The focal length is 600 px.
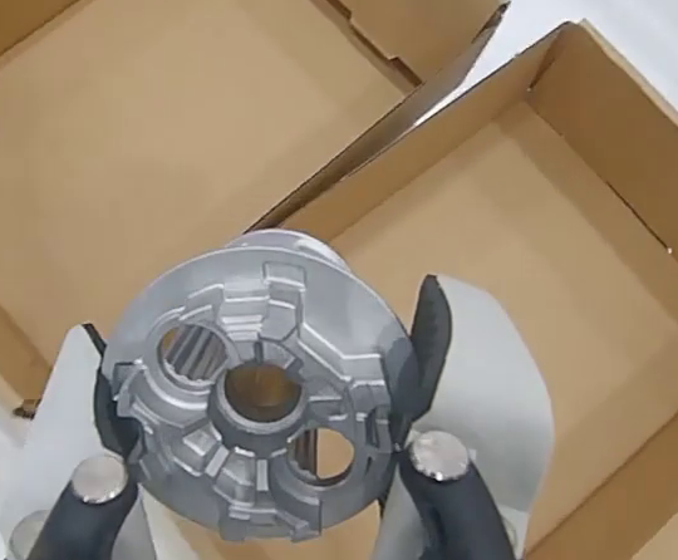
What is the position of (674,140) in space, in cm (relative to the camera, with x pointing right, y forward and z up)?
(17.9, 33.6, 7.3)

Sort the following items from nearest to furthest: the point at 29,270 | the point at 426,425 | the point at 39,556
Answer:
the point at 39,556, the point at 426,425, the point at 29,270

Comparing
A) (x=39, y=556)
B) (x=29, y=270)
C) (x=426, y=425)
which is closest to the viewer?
(x=39, y=556)

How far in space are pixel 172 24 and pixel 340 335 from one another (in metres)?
0.329

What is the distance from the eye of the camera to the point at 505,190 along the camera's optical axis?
14.84 inches

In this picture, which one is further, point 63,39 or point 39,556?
point 63,39

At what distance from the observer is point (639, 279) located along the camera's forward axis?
37.3 centimetres

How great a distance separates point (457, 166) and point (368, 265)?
0.085m

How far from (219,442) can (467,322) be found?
0.051 metres

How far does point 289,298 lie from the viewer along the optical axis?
0.111 metres

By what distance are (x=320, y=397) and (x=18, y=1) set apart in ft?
1.142

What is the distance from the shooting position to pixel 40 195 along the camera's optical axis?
33.8 centimetres

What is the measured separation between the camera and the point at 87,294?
1.075 feet

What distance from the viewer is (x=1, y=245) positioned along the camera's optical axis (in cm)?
32.8

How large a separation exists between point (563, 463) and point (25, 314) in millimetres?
307

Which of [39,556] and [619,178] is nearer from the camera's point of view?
[39,556]

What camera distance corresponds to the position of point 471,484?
84mm

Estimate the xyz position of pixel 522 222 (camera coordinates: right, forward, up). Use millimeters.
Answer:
(108, 373, 31)

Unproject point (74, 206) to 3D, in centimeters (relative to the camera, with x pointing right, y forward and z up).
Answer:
(-15.3, 33.8, 3.9)

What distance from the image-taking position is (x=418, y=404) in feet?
0.323

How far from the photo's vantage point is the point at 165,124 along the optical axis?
357 mm

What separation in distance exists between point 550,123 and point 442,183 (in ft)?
0.271

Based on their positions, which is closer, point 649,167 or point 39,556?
point 39,556
